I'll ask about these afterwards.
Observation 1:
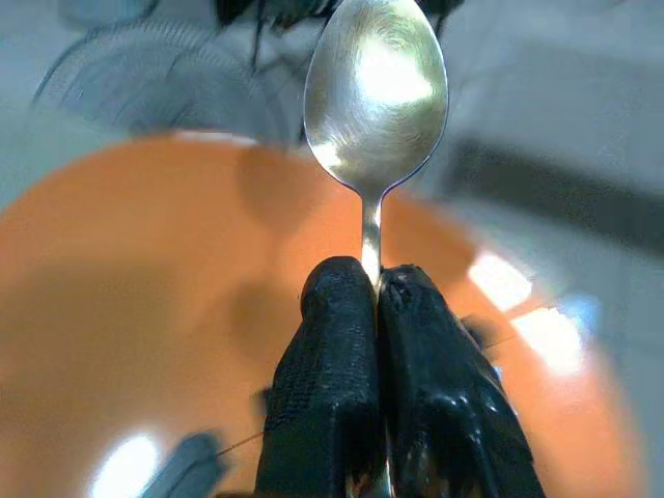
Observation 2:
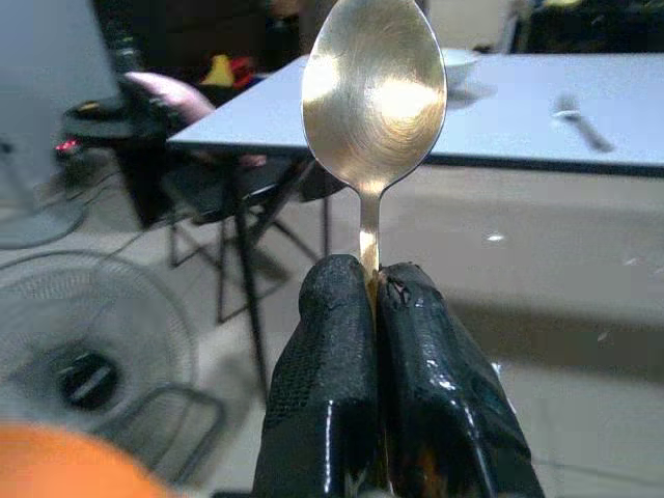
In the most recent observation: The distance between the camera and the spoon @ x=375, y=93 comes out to 120 mm.
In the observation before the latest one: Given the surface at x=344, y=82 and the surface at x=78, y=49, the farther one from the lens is the surface at x=78, y=49.
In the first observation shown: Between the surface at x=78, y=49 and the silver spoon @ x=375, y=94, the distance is 617 mm.
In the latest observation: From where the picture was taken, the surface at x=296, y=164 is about 831 mm away.
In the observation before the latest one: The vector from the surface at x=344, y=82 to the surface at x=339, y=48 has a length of 10 mm.
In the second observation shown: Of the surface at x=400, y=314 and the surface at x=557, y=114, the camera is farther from the surface at x=557, y=114.
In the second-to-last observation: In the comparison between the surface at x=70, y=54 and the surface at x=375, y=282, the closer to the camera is the surface at x=375, y=282.
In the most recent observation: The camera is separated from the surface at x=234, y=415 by 949 mm.
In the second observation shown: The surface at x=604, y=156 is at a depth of 496 mm.
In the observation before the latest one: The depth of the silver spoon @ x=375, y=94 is 119 mm.
